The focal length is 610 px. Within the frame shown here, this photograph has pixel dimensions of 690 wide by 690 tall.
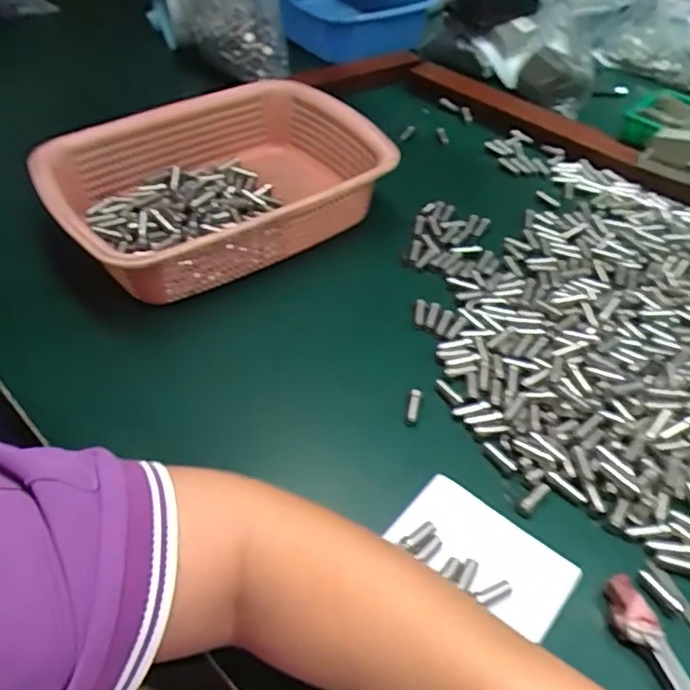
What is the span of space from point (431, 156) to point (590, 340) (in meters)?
0.349

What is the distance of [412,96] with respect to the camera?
818mm

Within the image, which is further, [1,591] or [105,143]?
[105,143]

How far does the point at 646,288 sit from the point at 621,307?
4.7 cm

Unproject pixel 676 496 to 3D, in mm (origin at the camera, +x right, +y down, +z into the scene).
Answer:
(220, 101, 407)

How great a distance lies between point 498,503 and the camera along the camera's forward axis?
406mm

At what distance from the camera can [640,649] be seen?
34.1 centimetres

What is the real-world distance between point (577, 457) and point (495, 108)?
0.565m

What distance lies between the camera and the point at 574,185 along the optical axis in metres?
0.684

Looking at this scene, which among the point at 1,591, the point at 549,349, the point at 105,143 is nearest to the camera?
the point at 1,591

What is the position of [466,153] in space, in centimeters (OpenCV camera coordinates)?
(14.6, -23.0, 74.0)

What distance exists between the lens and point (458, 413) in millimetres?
454

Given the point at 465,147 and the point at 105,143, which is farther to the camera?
the point at 465,147

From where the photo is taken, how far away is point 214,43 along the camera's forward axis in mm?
820

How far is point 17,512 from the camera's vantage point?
21.4 cm

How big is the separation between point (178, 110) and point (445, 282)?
33.8 cm

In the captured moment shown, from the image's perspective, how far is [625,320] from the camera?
0.526 m

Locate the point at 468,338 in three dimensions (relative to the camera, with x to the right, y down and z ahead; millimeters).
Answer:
(102, -6, 505)

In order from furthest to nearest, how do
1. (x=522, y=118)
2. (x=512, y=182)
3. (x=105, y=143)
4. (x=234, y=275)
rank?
(x=522, y=118), (x=512, y=182), (x=105, y=143), (x=234, y=275)

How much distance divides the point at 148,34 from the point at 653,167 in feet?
2.530

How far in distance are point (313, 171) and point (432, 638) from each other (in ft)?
1.772

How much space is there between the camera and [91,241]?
0.463m

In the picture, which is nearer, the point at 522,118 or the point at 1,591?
the point at 1,591
